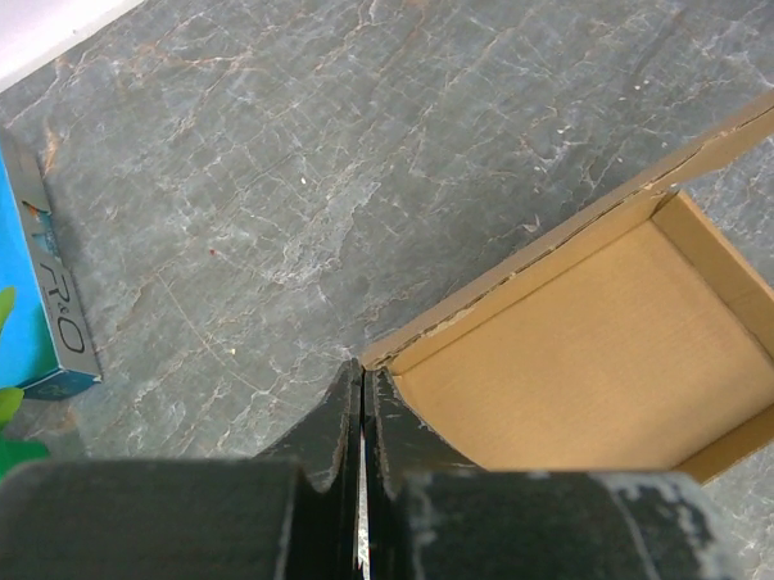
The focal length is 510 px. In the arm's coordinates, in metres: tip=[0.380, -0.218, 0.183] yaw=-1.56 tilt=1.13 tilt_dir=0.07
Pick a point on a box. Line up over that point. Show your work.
Box: pixel (45, 358)
Going straight down, the gripper lands at: (403, 410)
Error right in the picture ≈ -0.207 m
Error up in the picture ≈ 0.030 m
Picture right, in the arm's axes = (cos(yaw), sin(yaw)) = (cos(-1.56), sin(-1.56)) = (0.011, -1.000)
Picture up, in the arm's axes = (-sin(yaw), cos(yaw)) = (1.000, 0.011)
Move = error right × picture right + error up × picture up = -0.207 × (0.011, -1.000) + 0.030 × (1.000, 0.011) = (0.028, 0.207) m
New position = tip + move = (0.380, -0.218) + (0.028, 0.207) = (0.408, -0.011) m
Distance to move = √(0.028² + 0.207²) = 0.209 m
Lined up before moving (within 0.02 m)? 0.209 ≥ 0.02, so no
